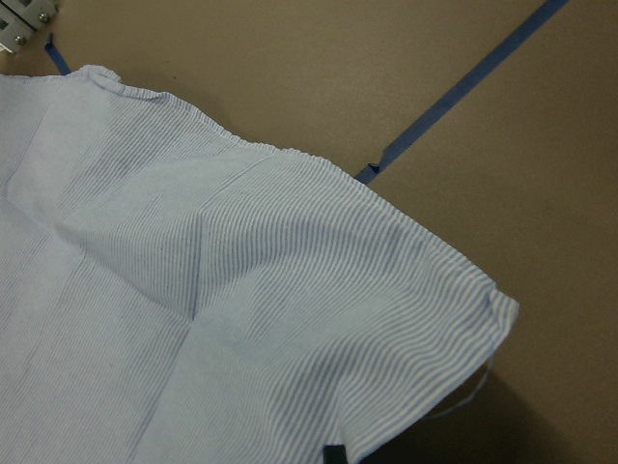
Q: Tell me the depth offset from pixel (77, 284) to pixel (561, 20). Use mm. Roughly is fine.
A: about -41mm
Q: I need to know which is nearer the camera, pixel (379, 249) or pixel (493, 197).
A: pixel (379, 249)
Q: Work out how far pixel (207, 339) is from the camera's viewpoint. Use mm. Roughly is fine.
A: about 237mm
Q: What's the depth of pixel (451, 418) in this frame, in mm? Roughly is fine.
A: about 213mm
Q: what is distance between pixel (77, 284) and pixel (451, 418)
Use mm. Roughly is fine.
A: about 247mm
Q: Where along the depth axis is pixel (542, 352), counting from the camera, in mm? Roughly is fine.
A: about 209mm
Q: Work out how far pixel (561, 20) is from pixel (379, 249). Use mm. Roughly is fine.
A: about 183mm
